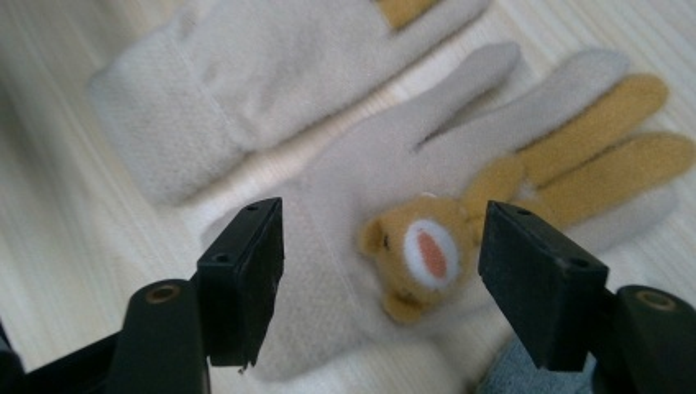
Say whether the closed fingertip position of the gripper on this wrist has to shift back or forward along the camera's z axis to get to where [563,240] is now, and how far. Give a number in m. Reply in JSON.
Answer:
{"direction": "back", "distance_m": 0.037}

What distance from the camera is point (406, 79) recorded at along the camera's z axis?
0.166 meters

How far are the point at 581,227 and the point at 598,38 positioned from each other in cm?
8.4

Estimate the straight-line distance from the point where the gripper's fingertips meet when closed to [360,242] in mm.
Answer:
30

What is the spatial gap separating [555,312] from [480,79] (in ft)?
0.362

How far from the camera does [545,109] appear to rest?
0.472 ft

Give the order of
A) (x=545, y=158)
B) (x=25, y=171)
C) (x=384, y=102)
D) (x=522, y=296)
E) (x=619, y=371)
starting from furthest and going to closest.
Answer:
1. (x=25, y=171)
2. (x=384, y=102)
3. (x=545, y=158)
4. (x=522, y=296)
5. (x=619, y=371)

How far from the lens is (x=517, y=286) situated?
8.2 centimetres

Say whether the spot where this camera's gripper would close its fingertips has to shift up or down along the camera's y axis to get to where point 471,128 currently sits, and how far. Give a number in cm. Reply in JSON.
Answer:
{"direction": "up", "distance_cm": 3.8}

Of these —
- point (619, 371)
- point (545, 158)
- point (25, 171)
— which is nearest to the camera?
point (619, 371)

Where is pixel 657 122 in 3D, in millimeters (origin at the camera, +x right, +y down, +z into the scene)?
(130, -32, 148)

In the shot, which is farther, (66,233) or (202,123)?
(66,233)

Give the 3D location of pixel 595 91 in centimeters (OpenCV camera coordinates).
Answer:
(9.7, -4.2, 13.8)

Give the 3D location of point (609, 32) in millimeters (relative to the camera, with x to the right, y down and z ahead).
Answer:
(116, -73, 155)

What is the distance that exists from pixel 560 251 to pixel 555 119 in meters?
0.092

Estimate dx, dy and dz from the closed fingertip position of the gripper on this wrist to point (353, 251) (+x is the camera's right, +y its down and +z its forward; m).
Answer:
(-0.006, 0.013, 0.032)

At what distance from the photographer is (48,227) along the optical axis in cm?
18.3

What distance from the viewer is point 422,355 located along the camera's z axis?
5.87 inches

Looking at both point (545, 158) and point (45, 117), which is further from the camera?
point (45, 117)

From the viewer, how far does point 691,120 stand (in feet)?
0.479

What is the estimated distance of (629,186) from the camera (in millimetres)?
134

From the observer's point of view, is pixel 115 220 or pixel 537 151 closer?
pixel 537 151

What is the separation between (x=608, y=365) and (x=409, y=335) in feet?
0.286

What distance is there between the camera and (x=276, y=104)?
0.159 m

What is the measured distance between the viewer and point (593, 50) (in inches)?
5.75

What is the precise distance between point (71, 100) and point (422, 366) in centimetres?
22.3

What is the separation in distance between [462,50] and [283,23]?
8.2 cm
